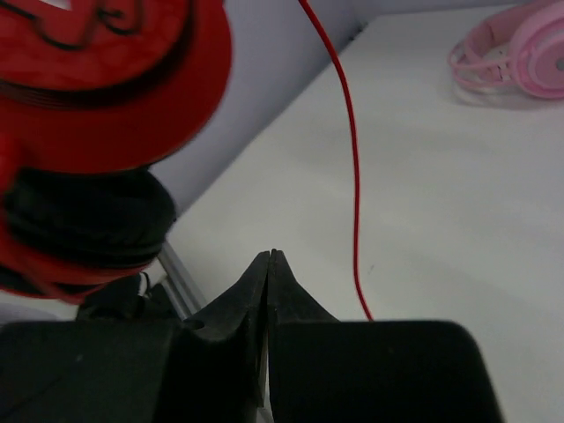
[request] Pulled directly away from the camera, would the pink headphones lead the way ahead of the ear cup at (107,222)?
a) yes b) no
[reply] a) yes
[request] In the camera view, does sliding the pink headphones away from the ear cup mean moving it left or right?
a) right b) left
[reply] a) right
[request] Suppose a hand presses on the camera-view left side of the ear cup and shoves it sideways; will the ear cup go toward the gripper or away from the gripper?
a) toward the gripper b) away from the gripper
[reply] a) toward the gripper
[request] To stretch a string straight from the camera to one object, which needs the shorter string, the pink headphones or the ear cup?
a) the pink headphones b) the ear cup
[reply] b) the ear cup
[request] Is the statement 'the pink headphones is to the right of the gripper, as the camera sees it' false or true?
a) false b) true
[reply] b) true
